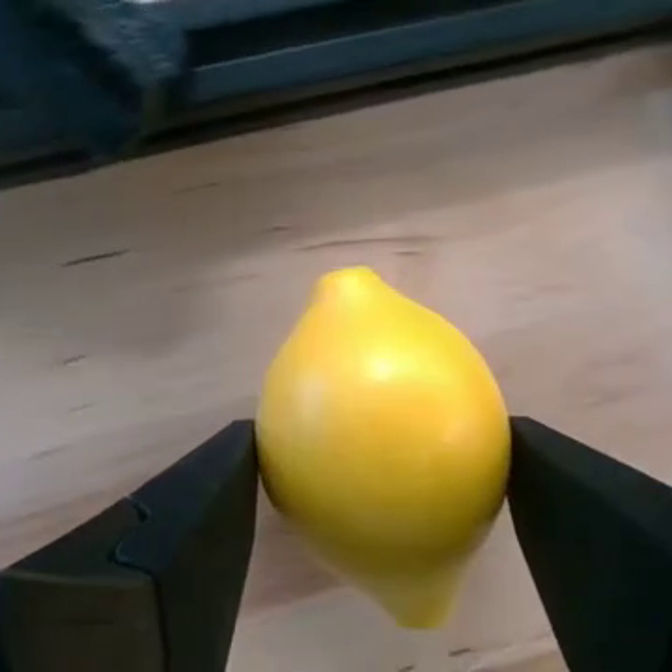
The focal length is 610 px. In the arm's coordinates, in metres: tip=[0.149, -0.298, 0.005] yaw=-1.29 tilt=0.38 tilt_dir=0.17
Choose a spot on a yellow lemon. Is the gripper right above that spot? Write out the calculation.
Yellow lemon: pixel (383, 434)
Spot straight below the gripper: (391, 438)
Error right in the image ~ -0.004 m
Error up in the image ~ 0.004 m
Image right, in the arm's axes = (cos(yaw), sin(yaw)) = (cos(-1.29), sin(-1.29)) = (0.277, -0.961)
Image up, in the arm's axes = (-sin(yaw), cos(yaw)) = (0.961, 0.277)
Move = error right * image right + error up * image up = -0.004 * (0.277, -0.961) + 0.004 * (0.961, 0.277) = (0.003, 0.005) m
Goal = tip + move = (0.149, -0.298) + (0.003, 0.005) = (0.152, -0.293) m
Length of the move = sqrt(0.003**2 + 0.005**2) = 0.006 m
Lined up (within 0.02 m)? 0.006 < 0.02, so yes
